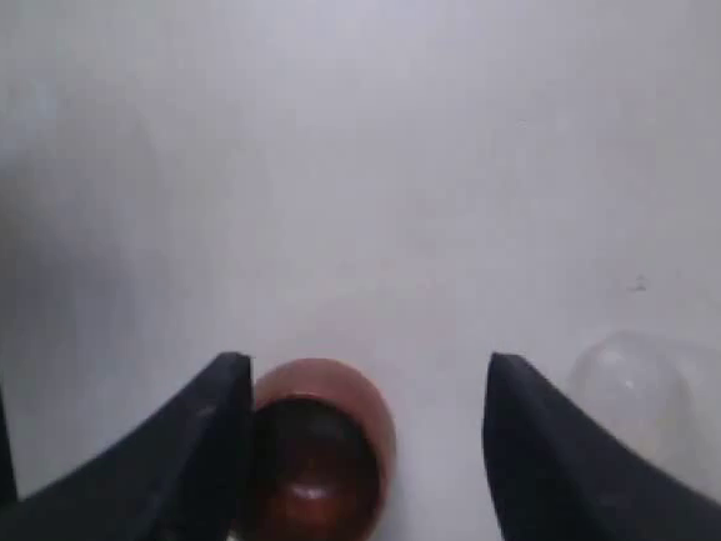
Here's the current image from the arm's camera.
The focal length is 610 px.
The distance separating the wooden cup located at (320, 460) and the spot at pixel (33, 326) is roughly 163 millimetres.
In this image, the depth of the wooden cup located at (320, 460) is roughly 306 millimetres.
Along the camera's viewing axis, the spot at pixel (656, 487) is 76 millimetres out.
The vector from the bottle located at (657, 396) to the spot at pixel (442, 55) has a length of 202 millimetres.
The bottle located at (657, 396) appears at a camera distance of 306 millimetres.
